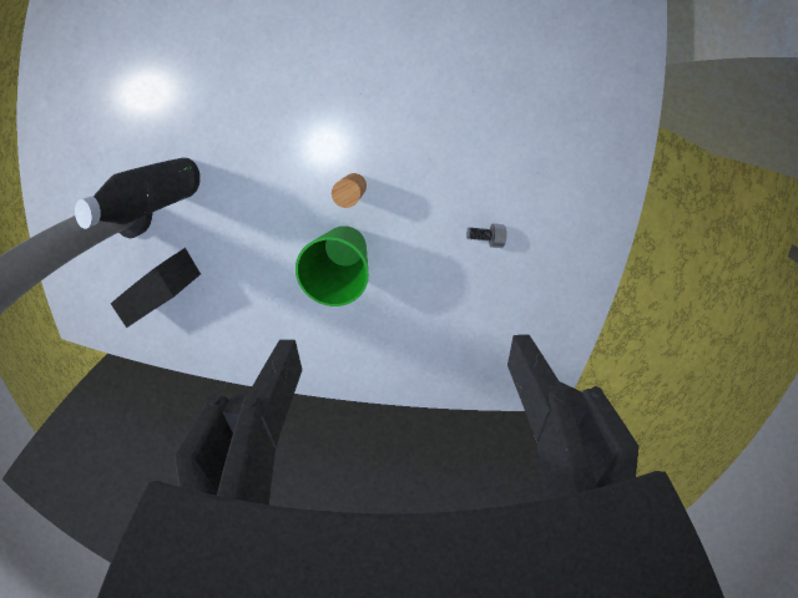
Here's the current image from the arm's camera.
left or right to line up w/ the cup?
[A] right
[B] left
B
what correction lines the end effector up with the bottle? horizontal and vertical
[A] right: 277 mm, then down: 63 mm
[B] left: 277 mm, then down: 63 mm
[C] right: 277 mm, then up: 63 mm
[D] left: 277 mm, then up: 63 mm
D
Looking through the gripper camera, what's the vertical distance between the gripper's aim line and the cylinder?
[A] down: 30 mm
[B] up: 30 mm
B
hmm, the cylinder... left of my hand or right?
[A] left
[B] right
A
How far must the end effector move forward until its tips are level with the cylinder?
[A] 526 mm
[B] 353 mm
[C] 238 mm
C
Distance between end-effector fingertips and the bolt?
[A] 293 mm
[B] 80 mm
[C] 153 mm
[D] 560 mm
A
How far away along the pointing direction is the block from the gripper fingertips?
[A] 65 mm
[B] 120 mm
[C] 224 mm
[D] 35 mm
C
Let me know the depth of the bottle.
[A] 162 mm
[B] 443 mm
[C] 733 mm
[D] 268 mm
D
